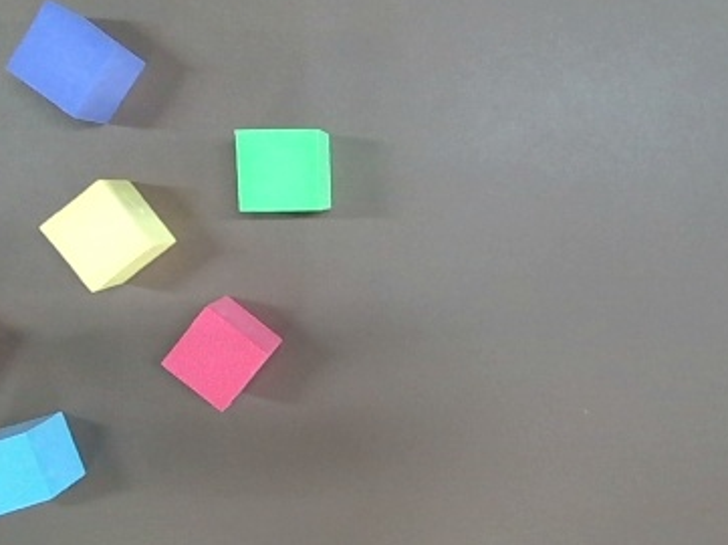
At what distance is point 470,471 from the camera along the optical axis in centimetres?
66.0

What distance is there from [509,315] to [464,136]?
0.496ft

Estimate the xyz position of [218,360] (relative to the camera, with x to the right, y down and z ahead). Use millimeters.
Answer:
(-110, 68, 607)

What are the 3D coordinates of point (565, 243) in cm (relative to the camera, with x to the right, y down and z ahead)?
(16.6, -2.4, 63.3)

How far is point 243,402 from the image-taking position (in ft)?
2.207

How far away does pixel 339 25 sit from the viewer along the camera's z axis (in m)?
0.634

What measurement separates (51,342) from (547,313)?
0.419m

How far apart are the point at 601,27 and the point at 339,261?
28.0cm

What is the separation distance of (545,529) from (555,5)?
0.437 metres

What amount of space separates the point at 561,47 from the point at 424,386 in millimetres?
297

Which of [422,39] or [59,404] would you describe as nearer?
[422,39]

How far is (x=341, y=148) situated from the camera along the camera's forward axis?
64.4 cm

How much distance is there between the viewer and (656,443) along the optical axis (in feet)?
2.104

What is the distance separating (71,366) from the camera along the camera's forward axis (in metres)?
0.684

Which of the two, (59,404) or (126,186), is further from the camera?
(59,404)

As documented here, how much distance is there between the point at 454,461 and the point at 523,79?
1.055 ft

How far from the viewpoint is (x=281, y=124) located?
25.46 inches

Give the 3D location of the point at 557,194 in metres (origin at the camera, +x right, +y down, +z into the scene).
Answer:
(0.158, -0.063, 0.630)

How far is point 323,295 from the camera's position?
657 millimetres

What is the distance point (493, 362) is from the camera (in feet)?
2.127
